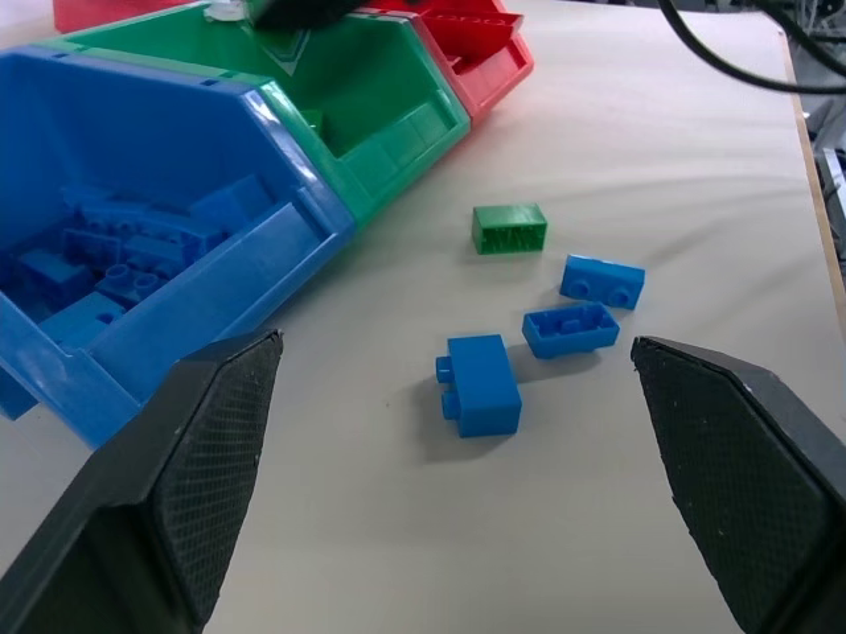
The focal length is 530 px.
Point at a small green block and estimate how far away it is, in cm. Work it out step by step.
Position in the image: (509, 227)
Edges: (472, 231), (545, 226)
Span in pixels = √((545 - 472)² + (231 - 226)²) = 73 px
Actual span ≈ 3.6 cm
Depth = focal length · actual span / span in pixels = 530 · 3.6 / 73 = 26.1 cm
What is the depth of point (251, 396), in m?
0.085
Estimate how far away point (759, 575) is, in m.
0.067
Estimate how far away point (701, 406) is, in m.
0.081
